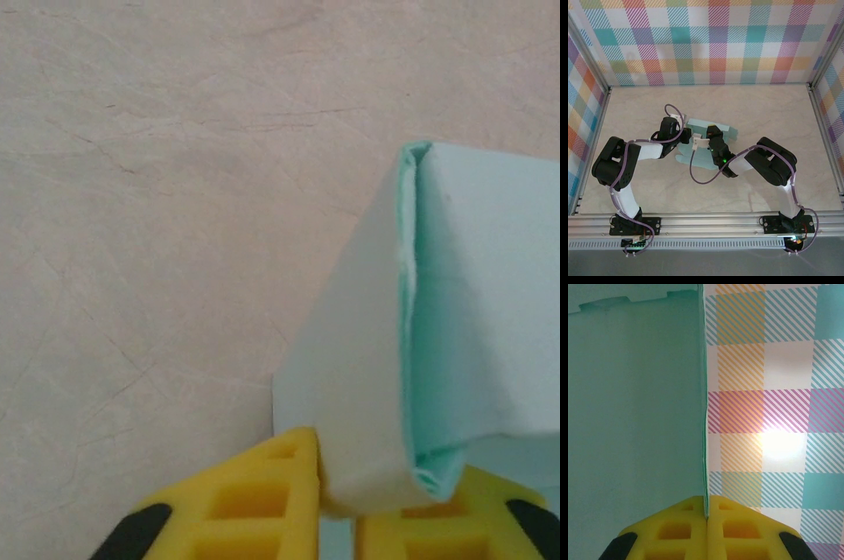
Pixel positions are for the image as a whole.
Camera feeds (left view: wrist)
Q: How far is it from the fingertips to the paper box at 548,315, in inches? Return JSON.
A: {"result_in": 2.1}
